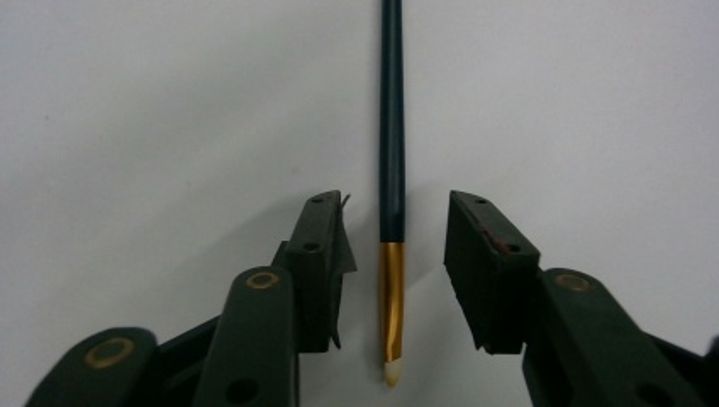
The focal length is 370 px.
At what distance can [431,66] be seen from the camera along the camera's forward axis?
4.68 inches

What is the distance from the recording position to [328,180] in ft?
0.375

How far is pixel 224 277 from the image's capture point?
0.110 metres

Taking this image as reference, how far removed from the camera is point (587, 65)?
0.124 metres

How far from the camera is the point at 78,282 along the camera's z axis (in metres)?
0.106

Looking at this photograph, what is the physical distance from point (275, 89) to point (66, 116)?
6.2 centimetres

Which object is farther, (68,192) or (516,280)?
(68,192)

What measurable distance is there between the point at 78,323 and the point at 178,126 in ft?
0.210

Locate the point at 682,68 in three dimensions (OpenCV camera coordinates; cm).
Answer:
(11.2, -4.7, 12.7)

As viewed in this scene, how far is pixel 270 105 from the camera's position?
114 millimetres

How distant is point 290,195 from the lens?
4.45 inches

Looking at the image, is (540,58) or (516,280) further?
(540,58)

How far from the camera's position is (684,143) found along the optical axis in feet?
0.414

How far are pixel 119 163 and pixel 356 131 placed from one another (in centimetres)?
7.2

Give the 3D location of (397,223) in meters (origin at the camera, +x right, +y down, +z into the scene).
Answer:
(0.012, 0.006, 0.113)

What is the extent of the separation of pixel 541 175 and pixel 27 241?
15.8cm

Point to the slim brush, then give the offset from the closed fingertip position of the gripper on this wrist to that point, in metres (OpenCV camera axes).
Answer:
(390, 170), offset (0.000, -0.018, 0.001)
